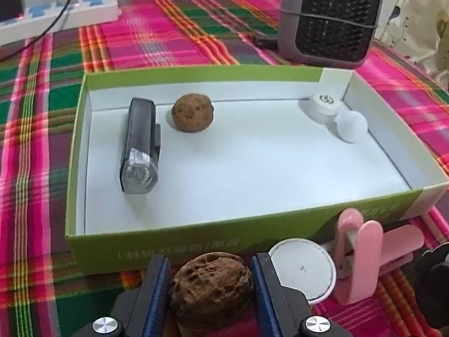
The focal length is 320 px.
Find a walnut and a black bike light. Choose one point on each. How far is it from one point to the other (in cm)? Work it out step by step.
Walnut: at (210, 290), depth ≈ 9.9 cm
Black bike light: at (140, 146), depth ≈ 18.1 cm
Difference in the image plane ≈ 6.8 cm
Depth difference = 18.1 − 9.9 = 8.2 cm
Straight-line distance = √(difference in the image plane² + depth difference²) = √(6.8² + 8.2²) = 10.7 cm
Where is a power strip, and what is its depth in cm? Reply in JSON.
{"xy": [37, 27], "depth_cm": 34.5}
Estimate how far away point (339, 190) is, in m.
0.212
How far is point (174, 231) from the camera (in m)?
0.137
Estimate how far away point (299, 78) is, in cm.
26.6
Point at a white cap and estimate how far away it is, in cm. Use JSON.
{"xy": [323, 104], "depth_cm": 25.1}
